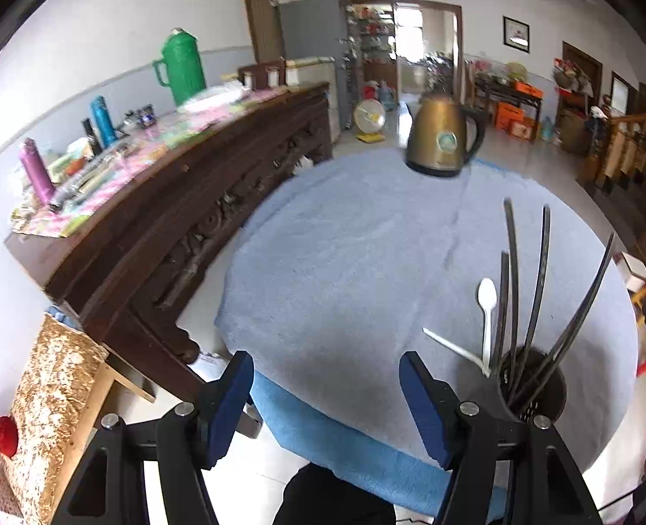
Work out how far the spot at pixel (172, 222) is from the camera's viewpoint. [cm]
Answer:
35
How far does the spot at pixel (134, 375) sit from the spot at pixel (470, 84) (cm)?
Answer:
516
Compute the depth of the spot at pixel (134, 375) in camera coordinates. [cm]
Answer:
88
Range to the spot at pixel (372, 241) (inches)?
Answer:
18
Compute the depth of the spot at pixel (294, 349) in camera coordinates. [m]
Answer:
0.32
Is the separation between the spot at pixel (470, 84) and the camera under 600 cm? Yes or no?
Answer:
yes
